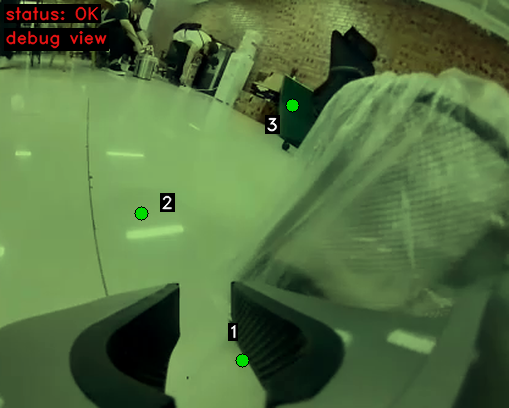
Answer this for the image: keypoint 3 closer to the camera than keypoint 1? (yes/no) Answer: no
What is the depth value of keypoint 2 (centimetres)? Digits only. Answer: 27.1
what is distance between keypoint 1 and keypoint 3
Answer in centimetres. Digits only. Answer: 211.0
